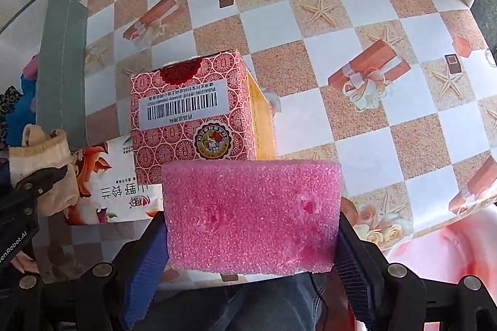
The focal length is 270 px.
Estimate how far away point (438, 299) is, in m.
0.059
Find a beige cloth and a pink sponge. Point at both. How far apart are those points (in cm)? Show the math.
Beige cloth: at (41, 150), depth ≈ 17.1 cm
Pink sponge: at (233, 216), depth ≈ 10.6 cm
Gap across the image ≈ 16.0 cm
Depth gap = 17.1 − 10.6 = 6.5 cm
Straight-line distance = √(gap across the image² + depth gap²) = √(16.0² + 6.5²) = 17.3 cm
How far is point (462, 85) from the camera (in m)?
0.259
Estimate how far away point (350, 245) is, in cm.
8.6
